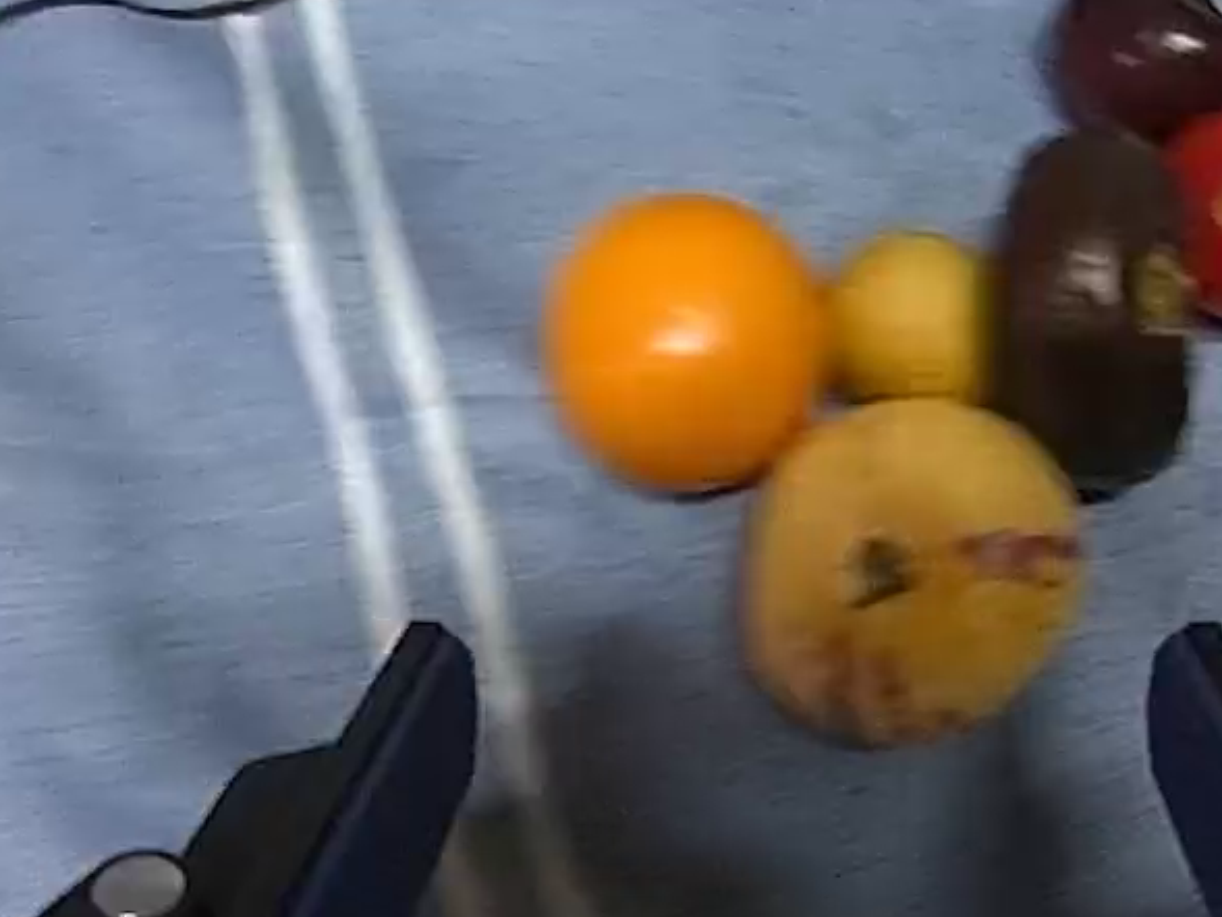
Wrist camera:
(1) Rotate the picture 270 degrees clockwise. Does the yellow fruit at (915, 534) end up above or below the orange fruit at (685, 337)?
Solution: above
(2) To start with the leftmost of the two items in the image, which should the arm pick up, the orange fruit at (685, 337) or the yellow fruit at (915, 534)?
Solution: the orange fruit
